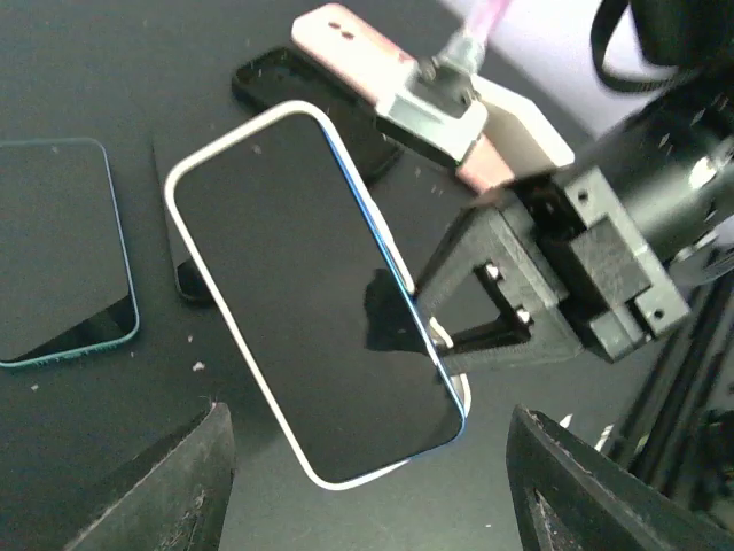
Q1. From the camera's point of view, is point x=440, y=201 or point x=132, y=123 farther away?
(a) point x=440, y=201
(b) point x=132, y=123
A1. (a)

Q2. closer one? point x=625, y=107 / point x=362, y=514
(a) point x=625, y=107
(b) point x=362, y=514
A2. (b)

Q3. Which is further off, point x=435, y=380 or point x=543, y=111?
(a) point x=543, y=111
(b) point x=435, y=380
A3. (a)

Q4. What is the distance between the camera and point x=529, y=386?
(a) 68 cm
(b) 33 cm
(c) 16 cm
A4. (b)

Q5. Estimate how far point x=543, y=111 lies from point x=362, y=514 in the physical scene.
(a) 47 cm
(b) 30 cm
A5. (a)

